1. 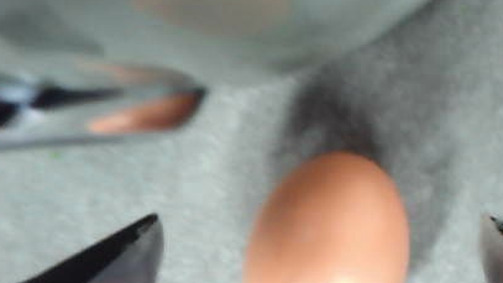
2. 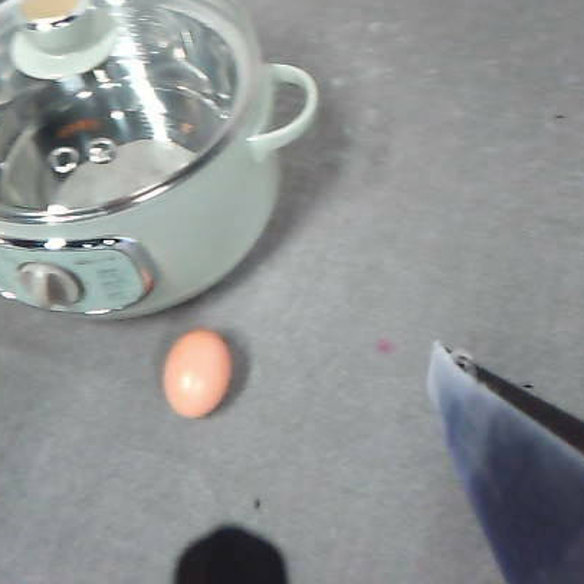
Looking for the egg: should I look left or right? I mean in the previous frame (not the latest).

right

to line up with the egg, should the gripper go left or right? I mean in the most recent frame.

left

